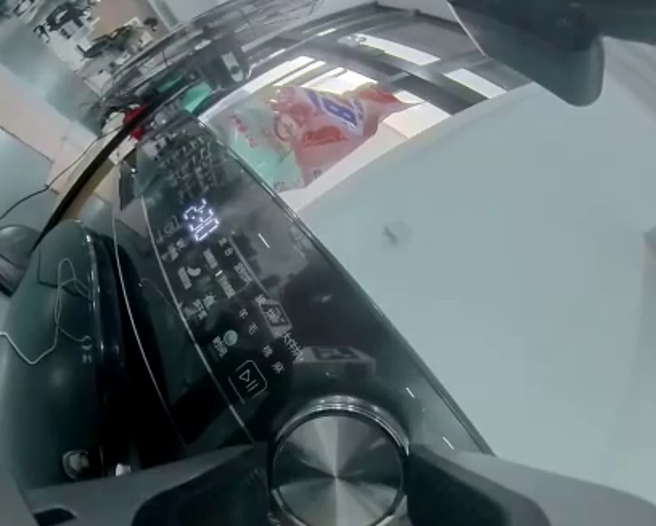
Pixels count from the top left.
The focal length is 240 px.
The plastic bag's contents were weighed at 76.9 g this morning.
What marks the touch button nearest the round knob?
It is marked with a play and pause symbol inside a square outline.
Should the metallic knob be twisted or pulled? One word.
Twisted
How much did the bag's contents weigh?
76.9 g
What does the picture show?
A tilted close-up of an appliance's dark panel with lit symbols and a metallic knob, with a red and green plastic bag on a pale surface behind it.
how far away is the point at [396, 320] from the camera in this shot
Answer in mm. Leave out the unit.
944
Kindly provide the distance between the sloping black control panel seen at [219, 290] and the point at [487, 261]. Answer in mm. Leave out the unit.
1111
